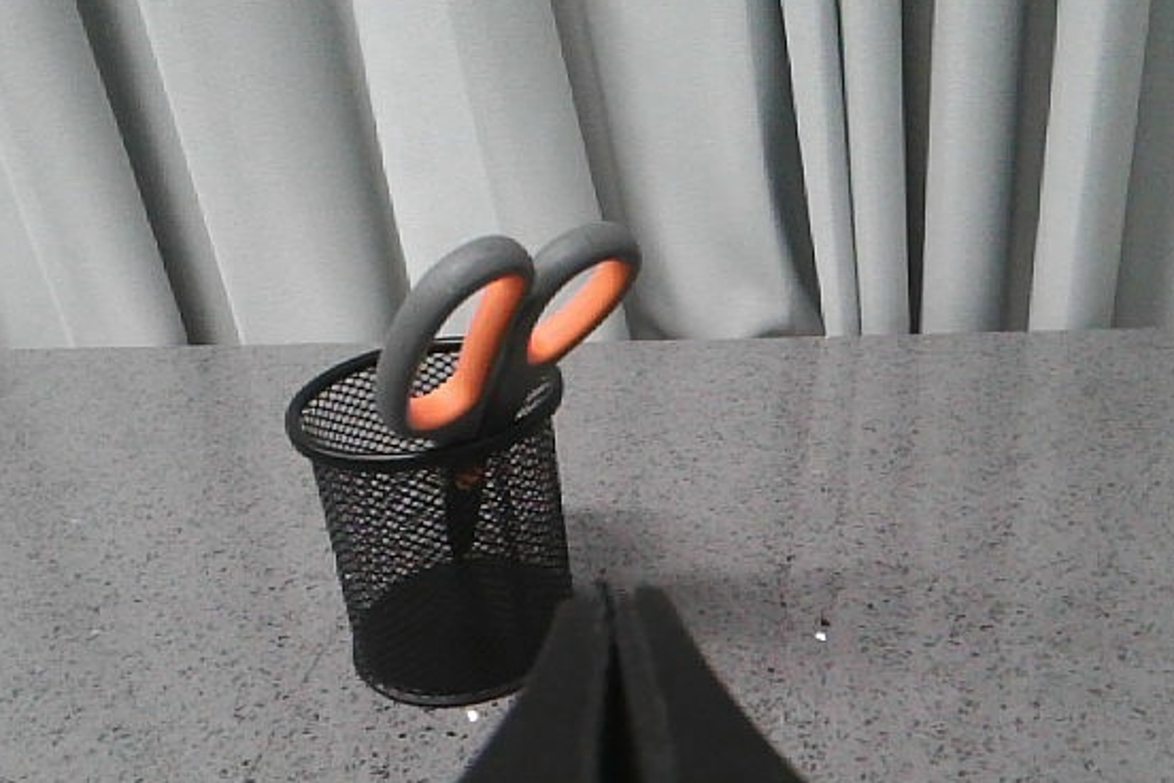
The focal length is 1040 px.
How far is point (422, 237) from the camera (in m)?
0.613
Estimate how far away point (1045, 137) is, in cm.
55.7
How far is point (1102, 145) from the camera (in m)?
0.536
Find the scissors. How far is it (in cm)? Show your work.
Pixel: (511, 345)
Edge pixels: (395, 430), (577, 227)
Apparent size = √((577 - 395)² + (430 - 227)²) = 273 px
True size ≈ 7.2 cm
Depth = focal length · true size / apparent size = 1040 · 7.2 / 273 = 27.4 cm
